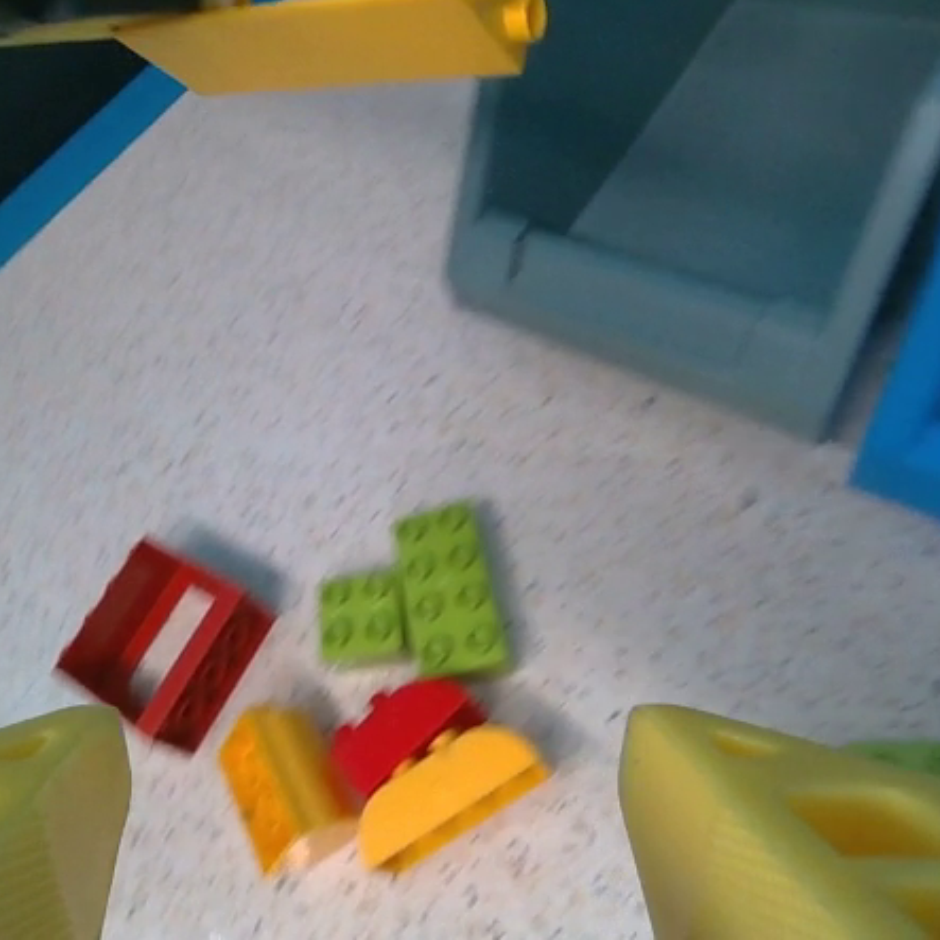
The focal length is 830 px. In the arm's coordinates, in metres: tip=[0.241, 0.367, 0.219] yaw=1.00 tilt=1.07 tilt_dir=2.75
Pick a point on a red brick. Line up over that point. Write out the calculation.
Red brick: pixel (410, 724)
Spot straight below the gripper: (584, 897)
Error right in the picture ≈ -0.046 m
Error up in the picture ≈ 0.049 m
Picture right, in the arm's axes = (cos(yaw), sin(yaw)) = (cos(1.00), sin(1.00)) = (0.540, 0.841)
Picture up, in the arm's axes = (-sin(yaw), cos(yaw)) = (-0.841, 0.540)
Move = error right · picture right + error up · picture up = -0.046 · (0.540, 0.841) + 0.049 · (-0.841, 0.540) = (-0.066, -0.012) m
Goal = tip + move = (0.241, 0.367) + (-0.066, -0.012) = (0.175, 0.355) m
Length of the move = √((-0.066)² + (-0.012)²) = 0.067 m
Lined up to begin with (within 0.02 m)? 0.067 ≥ 0.02, so no
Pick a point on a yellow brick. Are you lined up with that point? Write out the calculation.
Yellow brick: pixel (453, 792)
Spot straight below the gripper: (584, 897)
Error right in the picture ≈ -0.033 m
Error up in the picture ≈ 0.027 m
Picture right, in the arm's axes = (cos(yaw), sin(yaw)) = (cos(1.00), sin(1.00)) = (0.540, 0.841)
Picture up, in the arm's axes = (-sin(yaw), cos(yaw)) = (-0.841, 0.540)
Move = error right · picture right + error up · picture up = -0.033 · (0.540, 0.841) + 0.027 · (-0.841, 0.540) = (-0.041, -0.013) m
Goal = tip + move = (0.241, 0.367) + (-0.041, -0.013) = (0.200, 0.354) m
Length of the move = √((-0.041)² + (-0.013)²) = 0.043 m
Lined up (within 0.02 m)? 0.043 ≥ 0.02, so no
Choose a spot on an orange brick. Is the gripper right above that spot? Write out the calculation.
Orange brick: pixel (283, 781)
Spot straight below the gripper: (584, 897)
Error right in the picture ≈ -0.090 m
Error up in the picture ≈ 0.034 m
Picture right, in the arm's axes = (cos(yaw), sin(yaw)) = (cos(1.00), sin(1.00)) = (0.540, 0.841)
Picture up, in the arm's axes = (-sin(yaw), cos(yaw)) = (-0.841, 0.540)
Move = error right · picture right + error up · picture up = -0.090 · (0.540, 0.841) + 0.034 · (-0.841, 0.540) = (-0.077, -0.057) m
Goal = tip + move = (0.241, 0.367) + (-0.077, -0.057) = (0.164, 0.310) m
Length of the move = √((-0.077)² + (-0.057)²) = 0.096 m
Lined up (within 0.02 m)? 0.096 ≥ 0.02, so no
